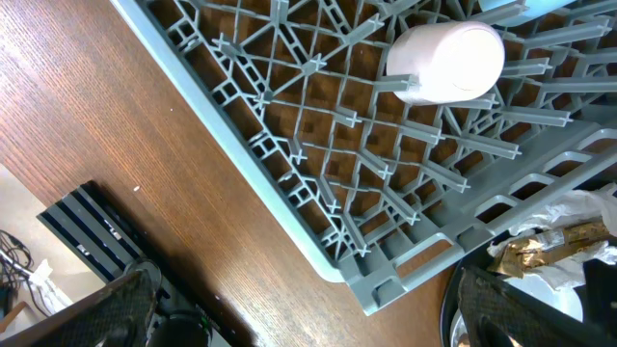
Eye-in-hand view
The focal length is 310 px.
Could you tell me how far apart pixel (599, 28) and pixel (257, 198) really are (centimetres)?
around 34cm
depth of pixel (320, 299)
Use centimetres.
around 40cm
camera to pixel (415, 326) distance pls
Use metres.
around 0.43m
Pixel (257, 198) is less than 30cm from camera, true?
no
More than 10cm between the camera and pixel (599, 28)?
yes
